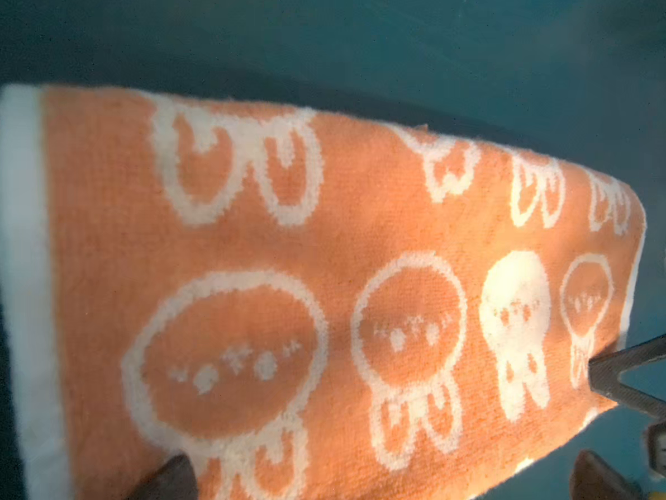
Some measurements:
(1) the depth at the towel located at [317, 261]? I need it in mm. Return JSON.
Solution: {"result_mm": 108}
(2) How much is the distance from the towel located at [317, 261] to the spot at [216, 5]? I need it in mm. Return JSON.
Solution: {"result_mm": 69}
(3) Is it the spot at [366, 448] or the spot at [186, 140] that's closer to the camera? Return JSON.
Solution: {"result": "spot at [186, 140]"}
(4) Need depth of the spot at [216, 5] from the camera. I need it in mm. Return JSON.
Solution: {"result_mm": 103}
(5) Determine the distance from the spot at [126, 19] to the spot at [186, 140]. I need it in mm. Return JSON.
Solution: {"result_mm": 32}
